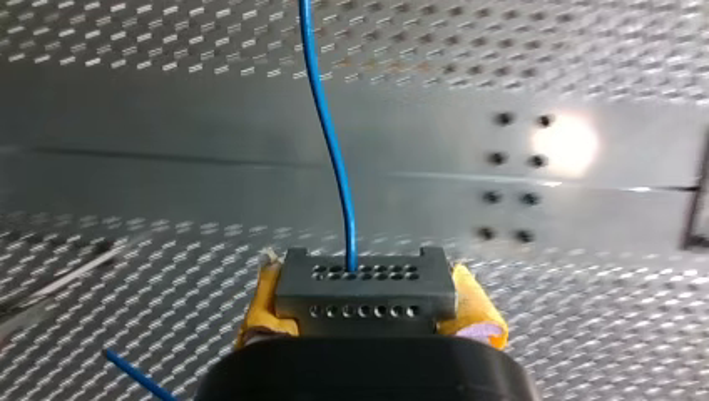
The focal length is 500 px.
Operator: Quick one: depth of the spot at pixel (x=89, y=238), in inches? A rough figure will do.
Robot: about 16in
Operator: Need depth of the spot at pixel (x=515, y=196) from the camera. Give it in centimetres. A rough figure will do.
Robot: about 40cm
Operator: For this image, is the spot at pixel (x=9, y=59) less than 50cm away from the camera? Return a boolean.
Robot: true
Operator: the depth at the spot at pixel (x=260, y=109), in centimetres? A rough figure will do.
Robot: about 39cm
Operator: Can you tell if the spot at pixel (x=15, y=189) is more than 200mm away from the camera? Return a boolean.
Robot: true
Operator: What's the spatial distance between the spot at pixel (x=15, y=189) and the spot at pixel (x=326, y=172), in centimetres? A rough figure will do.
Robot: about 25cm
